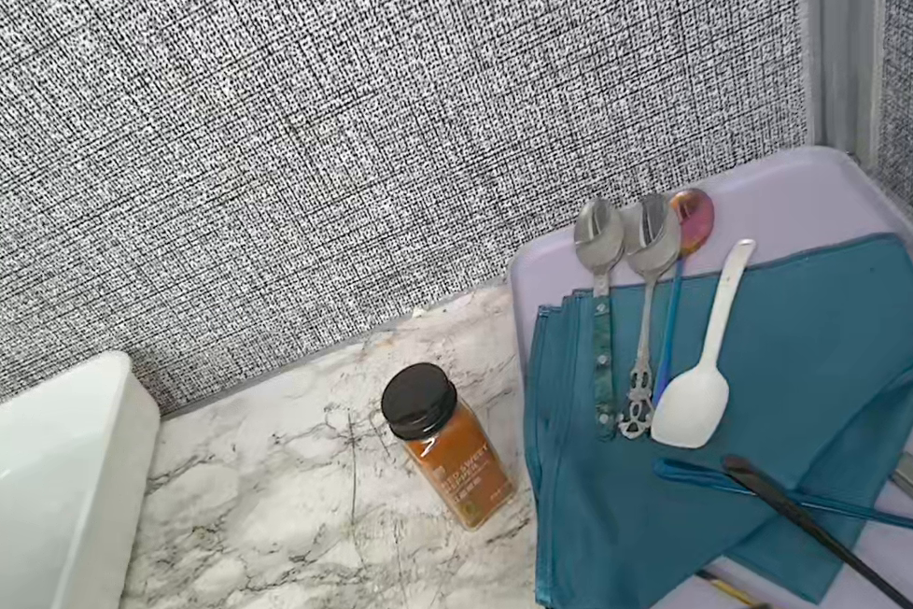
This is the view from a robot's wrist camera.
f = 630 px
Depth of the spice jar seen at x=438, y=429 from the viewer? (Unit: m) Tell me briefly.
The range from the camera to the spice jar seen at x=438, y=429 is 0.356 metres.
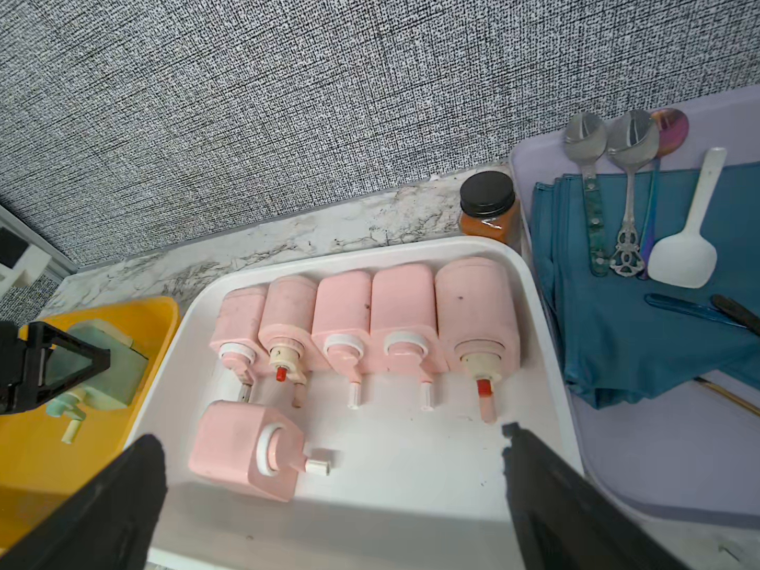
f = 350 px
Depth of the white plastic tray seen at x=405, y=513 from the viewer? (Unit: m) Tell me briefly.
The range from the camera to the white plastic tray seen at x=405, y=513 is 0.268 metres.
